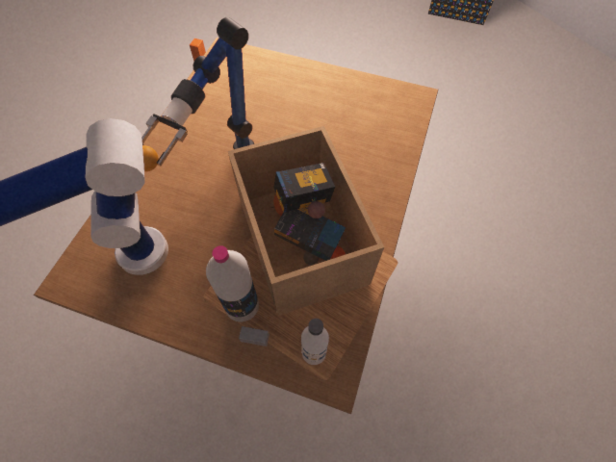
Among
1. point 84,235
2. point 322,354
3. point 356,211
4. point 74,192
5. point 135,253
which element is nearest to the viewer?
point 74,192

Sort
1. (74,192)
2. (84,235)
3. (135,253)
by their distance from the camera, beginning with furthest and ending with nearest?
1. (84,235)
2. (135,253)
3. (74,192)

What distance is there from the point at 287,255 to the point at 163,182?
0.46 meters

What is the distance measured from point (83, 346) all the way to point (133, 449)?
0.54 m

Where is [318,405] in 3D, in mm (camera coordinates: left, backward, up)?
(-45, -1799, -773)

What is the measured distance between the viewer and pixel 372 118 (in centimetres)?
138.2

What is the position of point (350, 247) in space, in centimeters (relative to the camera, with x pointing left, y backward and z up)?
(-11.9, -112.7, -4.7)

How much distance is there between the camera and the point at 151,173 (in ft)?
4.16

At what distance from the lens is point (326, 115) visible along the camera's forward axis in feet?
4.56

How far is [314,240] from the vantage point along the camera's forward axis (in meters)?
1.00

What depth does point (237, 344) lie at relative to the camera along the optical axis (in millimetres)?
1011

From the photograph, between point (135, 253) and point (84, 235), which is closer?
point (135, 253)

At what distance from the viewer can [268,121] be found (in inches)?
54.11

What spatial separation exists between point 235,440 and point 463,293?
1.28 m

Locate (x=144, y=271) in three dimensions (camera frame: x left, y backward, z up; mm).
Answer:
(436, -1086, -109)

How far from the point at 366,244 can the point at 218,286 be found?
0.36 metres

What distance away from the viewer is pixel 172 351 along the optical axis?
75.22 inches

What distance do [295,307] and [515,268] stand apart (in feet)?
5.13

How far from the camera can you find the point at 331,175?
1.10 m

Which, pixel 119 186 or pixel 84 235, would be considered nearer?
pixel 119 186

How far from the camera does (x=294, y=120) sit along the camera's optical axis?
4.517 ft

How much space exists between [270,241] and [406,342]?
3.600 feet
